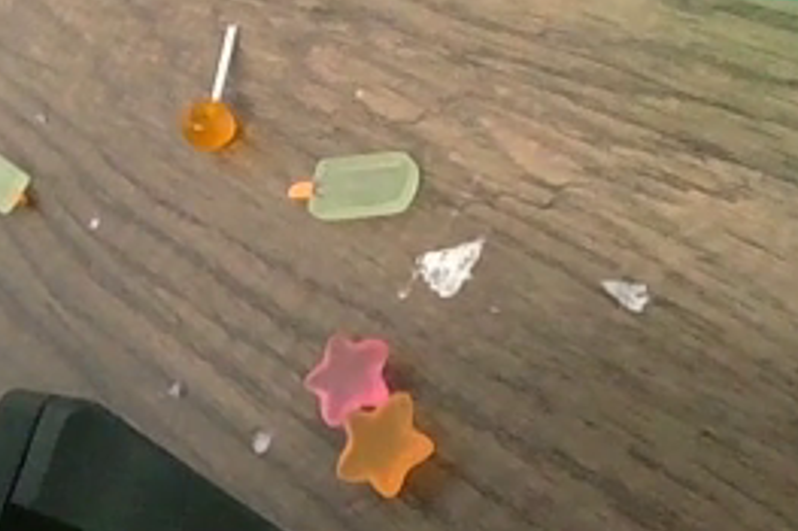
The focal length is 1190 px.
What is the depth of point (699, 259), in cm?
22.7
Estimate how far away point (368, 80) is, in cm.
30.1
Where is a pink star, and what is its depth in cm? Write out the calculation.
Position in the image: (347, 383)
Opposite edges: (304, 382), (383, 377)
Apparent span = sqrt((383 - 304)**2 + (382 - 377)**2) = 79 px
Real span ~ 1.8 cm
Distance = focal length * real span / apparent span = 1190 * 1.8 / 79 = 27.1 cm
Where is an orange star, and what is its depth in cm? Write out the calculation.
Position in the image: (380, 438)
Opposite edges: (337, 473), (419, 432)
Apparent span = sqrt((419 - 337)**2 + (473 - 432)**2) = 92 px
Real span ~ 2.0 cm
Distance = focal length * real span / apparent span = 1190 * 2.0 / 92 = 25.9 cm
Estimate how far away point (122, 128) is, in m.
0.357
